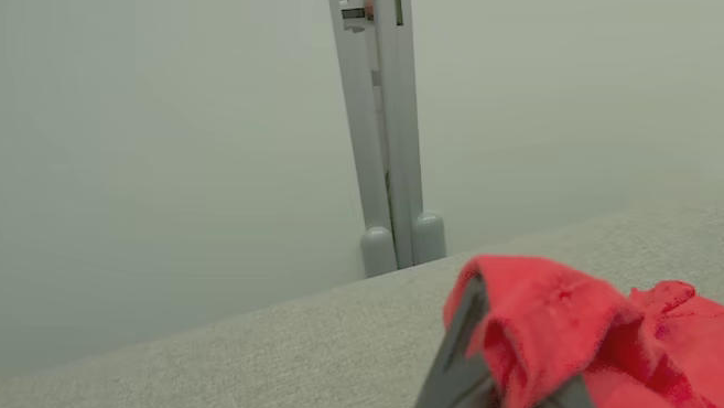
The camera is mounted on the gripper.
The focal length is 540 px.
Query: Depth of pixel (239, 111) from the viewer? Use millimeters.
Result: roughly 563 millimeters
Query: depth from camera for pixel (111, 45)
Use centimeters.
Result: roughly 51.3 centimeters
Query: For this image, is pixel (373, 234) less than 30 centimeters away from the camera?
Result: no
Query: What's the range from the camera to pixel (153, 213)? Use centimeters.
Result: roughly 58.5 centimeters
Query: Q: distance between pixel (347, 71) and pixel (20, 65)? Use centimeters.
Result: roughly 26.8 centimeters
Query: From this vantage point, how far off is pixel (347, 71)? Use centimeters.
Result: roughly 57.5 centimeters
